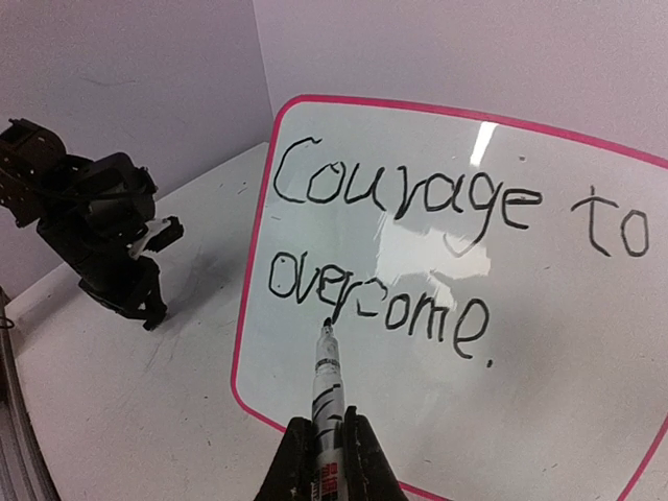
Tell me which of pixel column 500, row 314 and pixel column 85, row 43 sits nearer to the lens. pixel column 500, row 314
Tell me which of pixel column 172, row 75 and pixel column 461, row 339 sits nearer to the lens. pixel column 461, row 339
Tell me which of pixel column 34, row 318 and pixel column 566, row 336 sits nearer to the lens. pixel column 566, row 336
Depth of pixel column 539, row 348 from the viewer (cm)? 19.8 centimetres
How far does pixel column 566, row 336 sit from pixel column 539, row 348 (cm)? 2.0 centimetres
